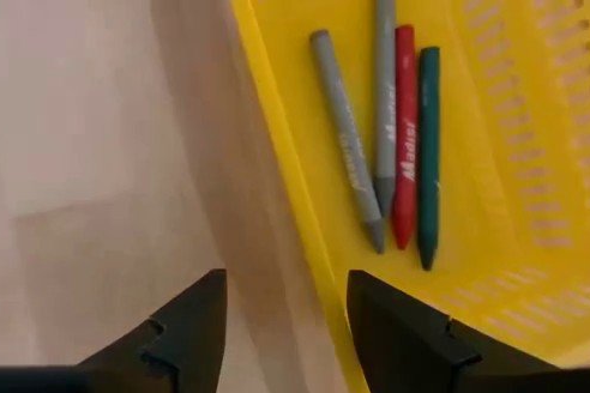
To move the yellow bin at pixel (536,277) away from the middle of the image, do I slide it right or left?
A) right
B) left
A
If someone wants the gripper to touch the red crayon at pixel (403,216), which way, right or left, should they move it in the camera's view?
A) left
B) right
B
